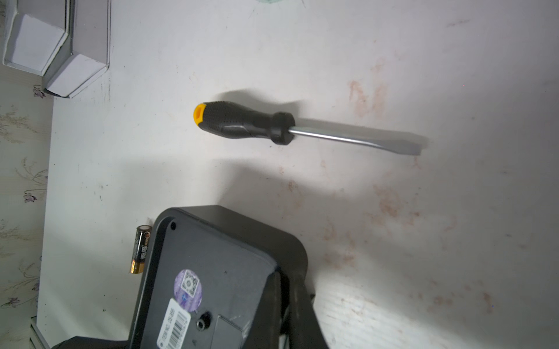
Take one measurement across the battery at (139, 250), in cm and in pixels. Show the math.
Actual size ≈ 5.0 cm
Edge pixels: (136, 273), (144, 225)
Size in pixels = sqrt((144 - 136)^2 + (273 - 225)^2) = 49 px
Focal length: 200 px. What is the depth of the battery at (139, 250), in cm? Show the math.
Distance from the camera = focal length * actual size / size in pixels = 200 * 5.0 / 49 = 20.4 cm
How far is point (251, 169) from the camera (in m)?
0.15
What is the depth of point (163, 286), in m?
0.12
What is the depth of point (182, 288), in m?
0.12
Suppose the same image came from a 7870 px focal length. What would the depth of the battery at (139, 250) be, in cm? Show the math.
Distance from the camera = focal length * actual size / size in pixels = 7870 * 5.0 / 49 = 803.1 cm
